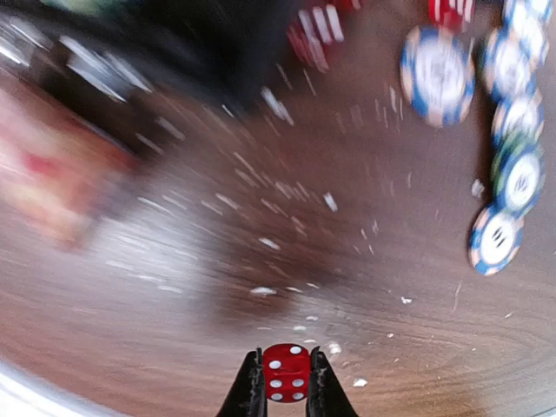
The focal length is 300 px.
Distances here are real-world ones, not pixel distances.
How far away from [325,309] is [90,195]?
4.06 inches

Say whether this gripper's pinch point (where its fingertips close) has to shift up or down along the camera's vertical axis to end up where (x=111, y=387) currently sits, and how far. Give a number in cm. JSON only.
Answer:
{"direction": "down", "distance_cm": 4.6}

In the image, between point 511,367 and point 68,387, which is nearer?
point 68,387

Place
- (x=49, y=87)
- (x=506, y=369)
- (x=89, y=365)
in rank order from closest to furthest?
(x=49, y=87) → (x=89, y=365) → (x=506, y=369)

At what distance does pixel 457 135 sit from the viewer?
0.379 ft

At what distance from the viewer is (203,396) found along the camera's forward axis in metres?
0.128

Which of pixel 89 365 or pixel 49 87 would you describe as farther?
pixel 89 365

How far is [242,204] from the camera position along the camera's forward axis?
4.41 inches

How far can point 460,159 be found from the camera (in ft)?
0.386

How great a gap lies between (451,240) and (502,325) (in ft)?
0.286

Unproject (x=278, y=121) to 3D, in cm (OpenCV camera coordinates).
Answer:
(-0.1, -3.2, 10.8)

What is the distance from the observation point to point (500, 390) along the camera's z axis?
15.8 centimetres

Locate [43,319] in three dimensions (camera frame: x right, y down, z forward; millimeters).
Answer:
(-126, 60, 112)

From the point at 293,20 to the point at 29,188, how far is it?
0.108m

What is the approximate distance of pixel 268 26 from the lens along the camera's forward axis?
95 mm

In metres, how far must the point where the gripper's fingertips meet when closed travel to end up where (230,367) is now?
0.048

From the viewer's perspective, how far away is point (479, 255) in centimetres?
12.5

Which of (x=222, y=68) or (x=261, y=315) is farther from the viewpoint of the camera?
(x=261, y=315)

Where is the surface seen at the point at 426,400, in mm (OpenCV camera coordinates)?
(94, 126, 147)

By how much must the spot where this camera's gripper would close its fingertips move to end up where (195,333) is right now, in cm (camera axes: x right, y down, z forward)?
(-4.1, 0.2, 2.8)

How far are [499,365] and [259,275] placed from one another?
0.189 meters

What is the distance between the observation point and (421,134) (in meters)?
0.114

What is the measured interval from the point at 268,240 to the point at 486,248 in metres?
0.110

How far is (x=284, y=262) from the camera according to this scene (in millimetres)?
118

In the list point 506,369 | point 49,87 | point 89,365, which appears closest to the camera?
point 49,87

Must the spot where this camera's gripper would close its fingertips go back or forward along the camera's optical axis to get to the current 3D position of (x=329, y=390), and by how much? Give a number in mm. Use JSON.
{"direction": "back", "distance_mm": 27}

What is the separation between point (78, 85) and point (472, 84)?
0.173 metres
